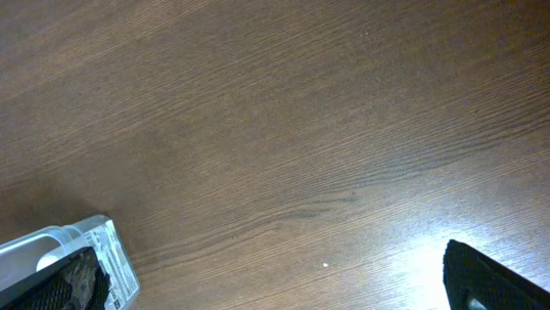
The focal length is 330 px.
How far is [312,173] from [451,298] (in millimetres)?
295

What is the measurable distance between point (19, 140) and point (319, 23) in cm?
39.8

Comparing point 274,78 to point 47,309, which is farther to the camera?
point 274,78

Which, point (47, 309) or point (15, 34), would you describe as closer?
point (47, 309)

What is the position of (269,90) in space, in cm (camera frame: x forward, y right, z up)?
(38.3, -0.7, 7.5)

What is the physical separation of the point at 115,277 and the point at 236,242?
0.14 m

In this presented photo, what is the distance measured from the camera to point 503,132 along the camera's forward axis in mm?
375

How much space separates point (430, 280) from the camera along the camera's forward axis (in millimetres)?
393

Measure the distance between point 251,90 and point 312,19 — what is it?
105 mm

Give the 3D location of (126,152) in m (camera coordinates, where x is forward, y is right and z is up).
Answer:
(0.397, -0.182, 0.002)

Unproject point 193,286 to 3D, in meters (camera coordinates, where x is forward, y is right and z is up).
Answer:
(0.407, -0.100, -0.162)

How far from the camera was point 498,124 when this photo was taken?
37.5 cm

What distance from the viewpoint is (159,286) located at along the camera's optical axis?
16.10 inches

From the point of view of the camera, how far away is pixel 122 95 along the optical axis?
1.283ft

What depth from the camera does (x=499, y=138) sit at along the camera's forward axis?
0.38 metres

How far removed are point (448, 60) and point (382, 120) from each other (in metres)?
0.10

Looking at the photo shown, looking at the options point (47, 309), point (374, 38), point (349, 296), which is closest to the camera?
point (47, 309)

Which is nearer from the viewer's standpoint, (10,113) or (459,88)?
(459,88)

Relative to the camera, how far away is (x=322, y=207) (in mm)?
391

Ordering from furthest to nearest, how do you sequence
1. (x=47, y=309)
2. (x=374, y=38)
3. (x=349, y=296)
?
(x=349, y=296) → (x=374, y=38) → (x=47, y=309)

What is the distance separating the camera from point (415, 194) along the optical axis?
0.39 meters

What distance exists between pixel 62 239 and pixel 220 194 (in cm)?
16.7

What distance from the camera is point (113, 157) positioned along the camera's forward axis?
39.8cm
